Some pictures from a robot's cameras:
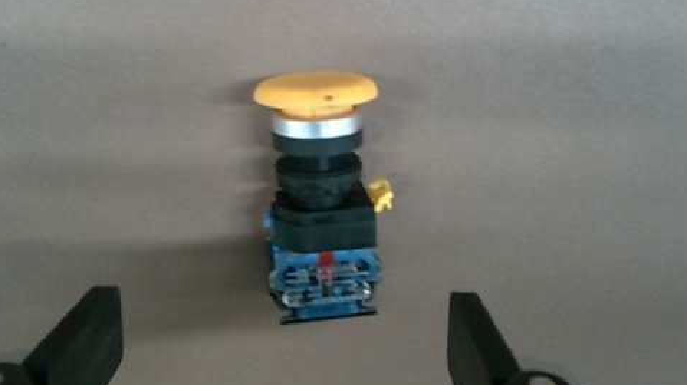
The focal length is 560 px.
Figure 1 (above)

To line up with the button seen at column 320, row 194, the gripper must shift right.
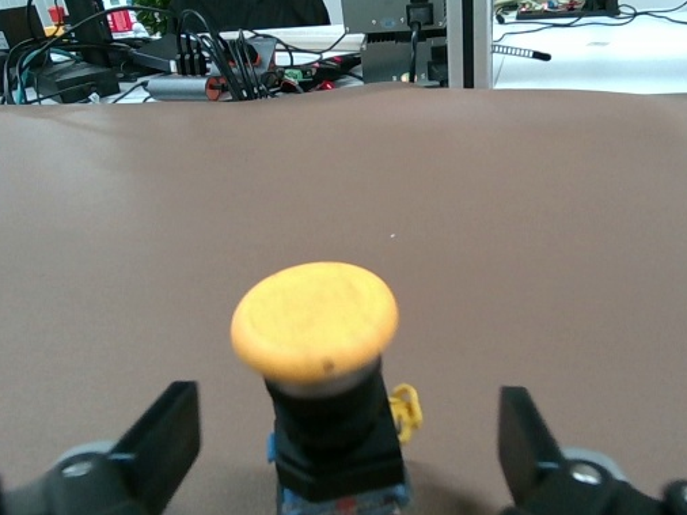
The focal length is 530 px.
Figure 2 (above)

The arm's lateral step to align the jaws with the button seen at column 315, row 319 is 4 millimetres left.
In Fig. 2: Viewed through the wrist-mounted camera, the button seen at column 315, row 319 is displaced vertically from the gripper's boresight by 44 millimetres up.
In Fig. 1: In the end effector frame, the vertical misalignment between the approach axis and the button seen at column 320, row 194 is 36 millimetres up.
